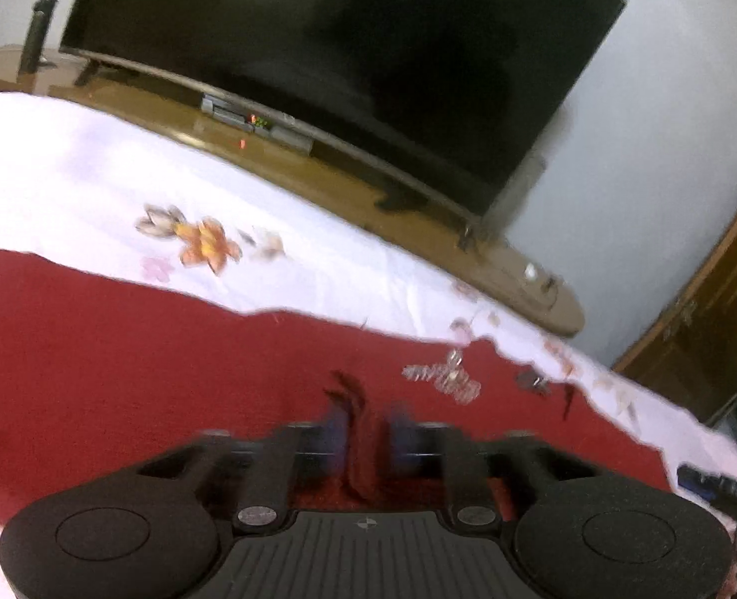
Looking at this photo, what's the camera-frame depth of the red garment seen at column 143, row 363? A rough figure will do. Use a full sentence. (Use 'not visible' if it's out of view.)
The distance between the lens and the red garment seen at column 143, row 363 is 12cm.
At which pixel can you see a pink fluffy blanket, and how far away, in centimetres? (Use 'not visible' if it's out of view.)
not visible
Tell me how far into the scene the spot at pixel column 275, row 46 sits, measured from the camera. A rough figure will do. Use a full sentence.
Seen from the camera, the spot at pixel column 275, row 46 lies at a depth of 62cm.
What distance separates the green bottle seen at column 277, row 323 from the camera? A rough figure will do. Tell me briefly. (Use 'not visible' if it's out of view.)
not visible
